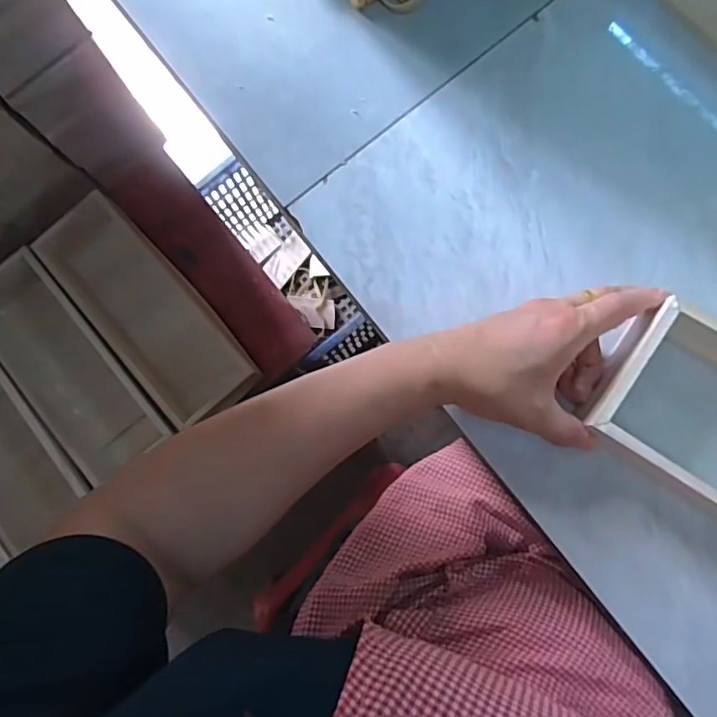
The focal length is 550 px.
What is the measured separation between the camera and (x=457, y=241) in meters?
0.416

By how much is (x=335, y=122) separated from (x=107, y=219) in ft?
1.093

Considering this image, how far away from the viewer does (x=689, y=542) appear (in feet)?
1.247

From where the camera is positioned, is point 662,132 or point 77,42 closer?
point 662,132

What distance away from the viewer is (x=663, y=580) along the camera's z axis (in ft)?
1.249

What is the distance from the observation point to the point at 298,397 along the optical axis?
0.318 metres

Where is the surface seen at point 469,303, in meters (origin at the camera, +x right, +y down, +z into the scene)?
(0.083, -0.041, 0.410)

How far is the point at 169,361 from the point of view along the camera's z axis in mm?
635

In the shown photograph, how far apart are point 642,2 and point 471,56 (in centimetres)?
13.3

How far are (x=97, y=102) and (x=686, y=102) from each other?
1.748 ft

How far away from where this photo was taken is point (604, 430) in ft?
1.113

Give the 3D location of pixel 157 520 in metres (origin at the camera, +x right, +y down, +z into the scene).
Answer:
(-0.104, 0.084, 0.283)

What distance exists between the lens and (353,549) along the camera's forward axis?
1.430 feet

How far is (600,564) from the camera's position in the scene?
1.254ft

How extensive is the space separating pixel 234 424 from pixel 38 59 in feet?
1.366

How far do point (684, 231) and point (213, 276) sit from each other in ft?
1.581

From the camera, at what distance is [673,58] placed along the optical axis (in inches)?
16.28

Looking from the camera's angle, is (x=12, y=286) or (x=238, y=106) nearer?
(x=238, y=106)

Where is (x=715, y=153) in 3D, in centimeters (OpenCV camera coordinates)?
(26.5, -15.2, 40.6)

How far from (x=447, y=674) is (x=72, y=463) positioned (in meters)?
0.507

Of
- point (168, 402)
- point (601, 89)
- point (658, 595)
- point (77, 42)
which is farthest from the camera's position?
point (168, 402)

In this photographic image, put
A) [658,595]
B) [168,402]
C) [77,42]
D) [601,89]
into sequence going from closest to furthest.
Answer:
1. [658,595]
2. [601,89]
3. [77,42]
4. [168,402]

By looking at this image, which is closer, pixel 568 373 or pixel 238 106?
pixel 568 373
